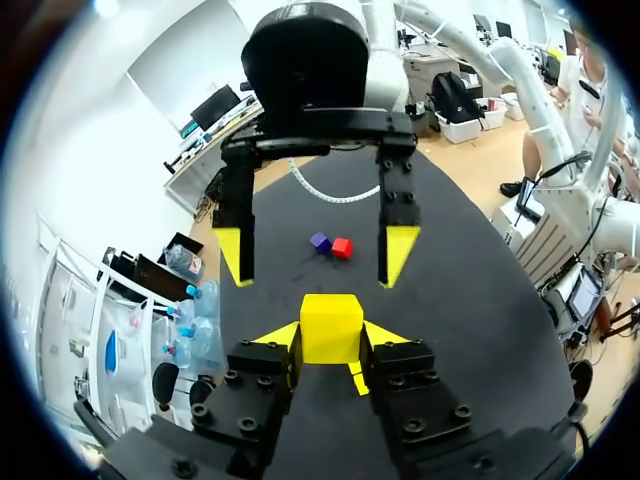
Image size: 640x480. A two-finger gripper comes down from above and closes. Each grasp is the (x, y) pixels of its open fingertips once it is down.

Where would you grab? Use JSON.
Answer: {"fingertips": [[328, 252], [360, 252]]}

